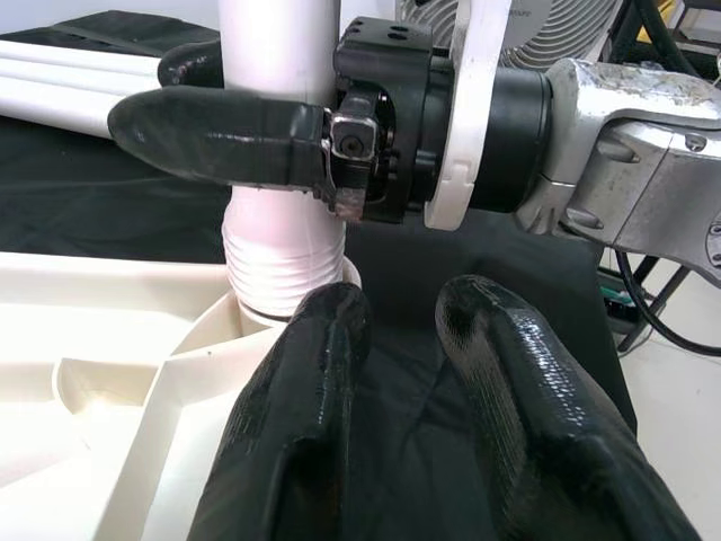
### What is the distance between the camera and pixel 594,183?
13.4 centimeters

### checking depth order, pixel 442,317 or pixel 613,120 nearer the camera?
pixel 442,317

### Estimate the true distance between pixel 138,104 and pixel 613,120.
12.5 centimeters

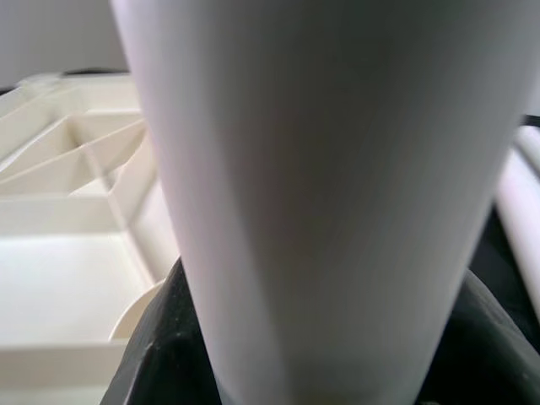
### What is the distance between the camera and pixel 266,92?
4.1 centimeters

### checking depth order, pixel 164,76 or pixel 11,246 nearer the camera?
pixel 164,76

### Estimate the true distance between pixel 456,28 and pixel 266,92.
2.3 centimeters

